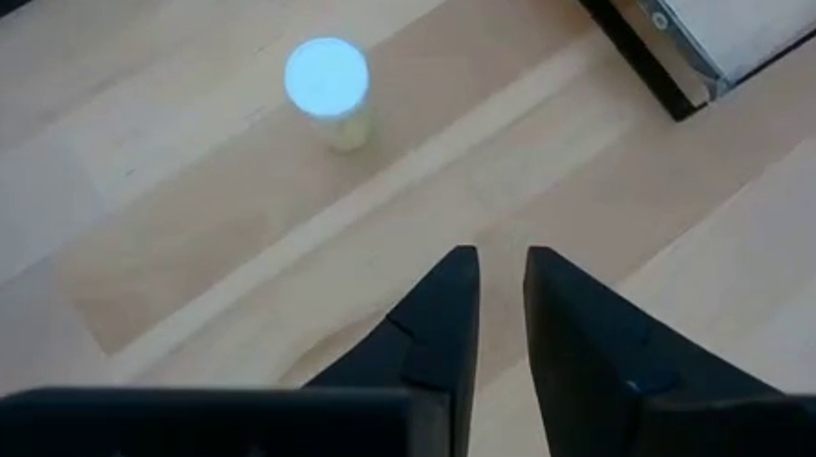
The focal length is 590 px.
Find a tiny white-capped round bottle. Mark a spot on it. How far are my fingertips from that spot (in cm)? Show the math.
Where the fingertips would meet: pixel (503, 278), depth ~ 11.0 cm
Tiny white-capped round bottle: pixel (326, 70), depth ~ 18.9 cm
Forward = object depth - fingertip depth = 18.9 - 11.0 = 7.9 cm
Right of the fingertips ~ -4.9 cm
Down from the fingertips ~ -5.3 cm
Straight-line distance = sqrt(forward**2 + right**2 + down**2) = sqrt(7.9**2 + (-4.9)**2 + (-5.3)**2) = 10.7 cm
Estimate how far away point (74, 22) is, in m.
0.250
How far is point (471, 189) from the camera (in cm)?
24.7
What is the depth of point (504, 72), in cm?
25.6
